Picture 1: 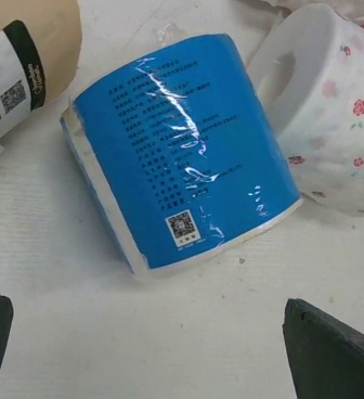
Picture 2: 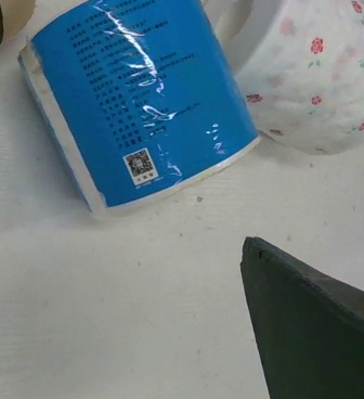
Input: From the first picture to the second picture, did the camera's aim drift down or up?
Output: down
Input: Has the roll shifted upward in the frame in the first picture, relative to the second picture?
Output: no
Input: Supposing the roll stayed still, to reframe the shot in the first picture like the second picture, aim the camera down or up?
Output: down
